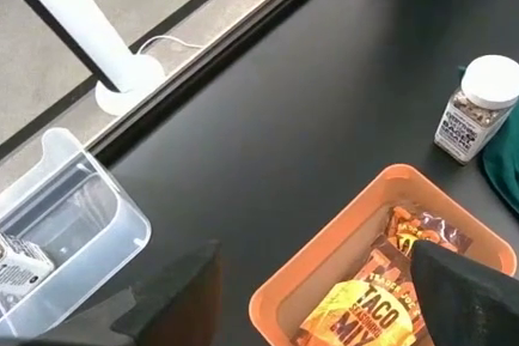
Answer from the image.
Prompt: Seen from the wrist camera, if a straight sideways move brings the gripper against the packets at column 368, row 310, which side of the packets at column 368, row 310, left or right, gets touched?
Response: left

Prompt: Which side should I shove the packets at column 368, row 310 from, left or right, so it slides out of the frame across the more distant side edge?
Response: right

